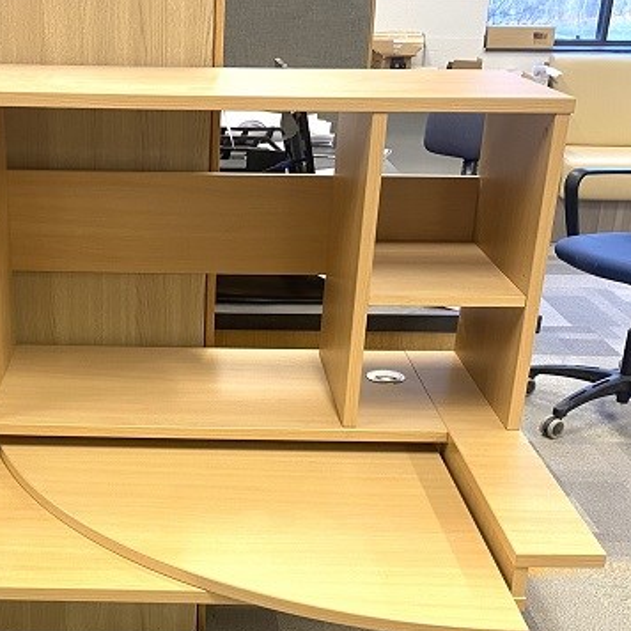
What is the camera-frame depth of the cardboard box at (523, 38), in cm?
543.4
